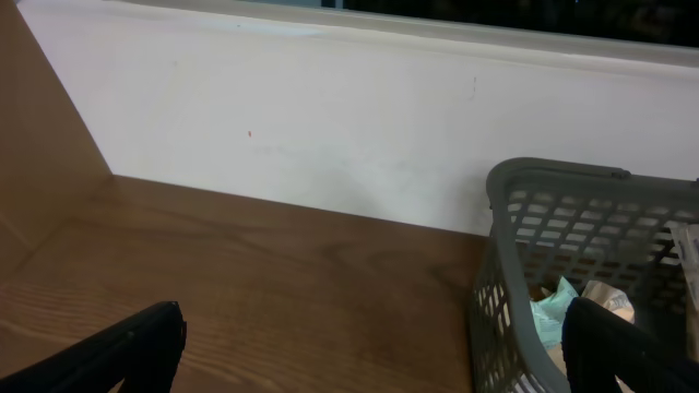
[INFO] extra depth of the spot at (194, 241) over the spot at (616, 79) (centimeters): 21.0
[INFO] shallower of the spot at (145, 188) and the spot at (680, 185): spot at (680, 185)
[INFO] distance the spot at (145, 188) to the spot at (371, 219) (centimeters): 49.5
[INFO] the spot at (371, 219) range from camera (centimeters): 73.2
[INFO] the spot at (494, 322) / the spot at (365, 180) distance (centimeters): 34.5
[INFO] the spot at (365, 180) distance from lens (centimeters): 66.8
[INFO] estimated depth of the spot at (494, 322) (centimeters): 40.3
